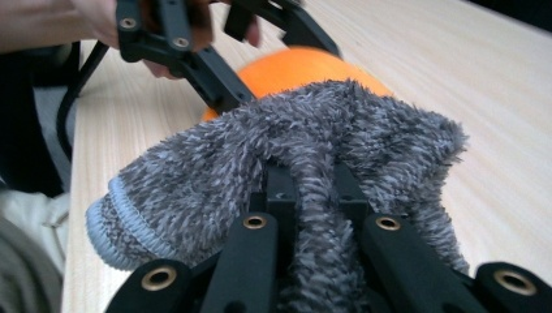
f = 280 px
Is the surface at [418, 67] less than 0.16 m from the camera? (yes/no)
No
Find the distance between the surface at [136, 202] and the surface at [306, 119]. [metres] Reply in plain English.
About 0.056 m, straight-line.
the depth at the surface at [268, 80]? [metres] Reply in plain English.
Estimated at 0.143 m.
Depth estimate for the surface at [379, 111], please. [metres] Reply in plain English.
The camera is 0.094 m from the surface at [379, 111].
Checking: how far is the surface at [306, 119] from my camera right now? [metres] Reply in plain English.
Approximately 0.089 m.
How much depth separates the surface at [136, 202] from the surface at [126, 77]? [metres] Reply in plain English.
The gap is 0.246 m.
